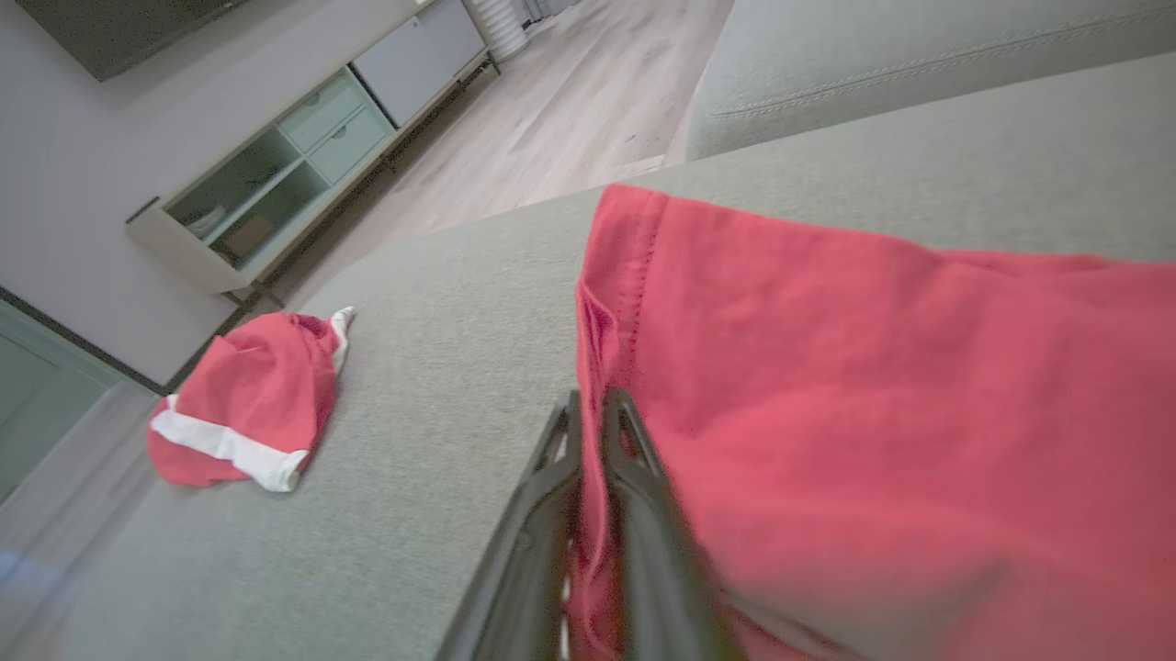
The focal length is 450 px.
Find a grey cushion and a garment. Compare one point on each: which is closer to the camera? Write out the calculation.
Grey cushion: at (819, 65), depth ≈ 38.0 cm
Garment: at (234, 430), depth ≈ 31.1 cm
Comparison: 31.1 < 38.0
Answer: garment
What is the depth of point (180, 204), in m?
1.662
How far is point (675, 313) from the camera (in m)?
0.124
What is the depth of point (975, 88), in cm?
32.4
